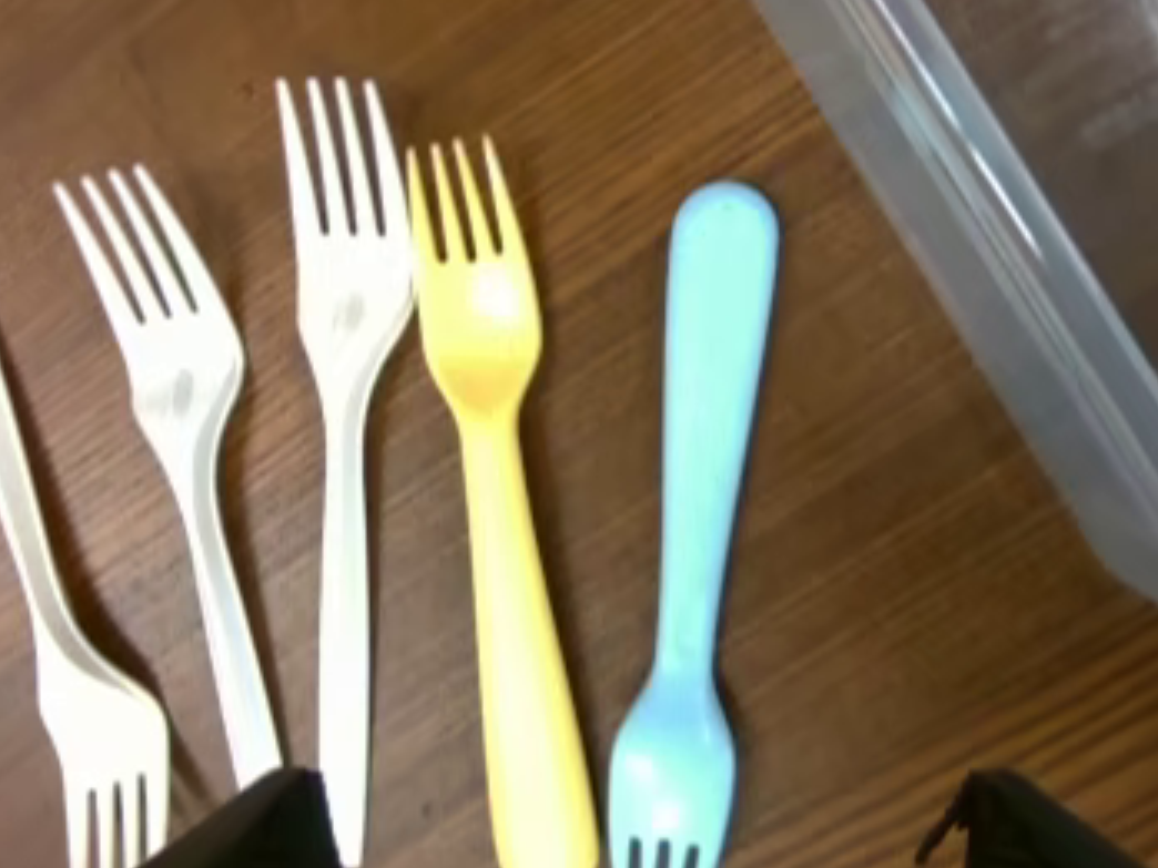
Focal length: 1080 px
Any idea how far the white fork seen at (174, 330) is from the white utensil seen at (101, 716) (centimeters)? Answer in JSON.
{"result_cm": 8.7}
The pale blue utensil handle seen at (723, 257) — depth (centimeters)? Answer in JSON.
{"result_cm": 21.9}
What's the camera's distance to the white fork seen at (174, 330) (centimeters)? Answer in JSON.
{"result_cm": 23.5}
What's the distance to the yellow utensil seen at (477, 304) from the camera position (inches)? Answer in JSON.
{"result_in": 9.0}
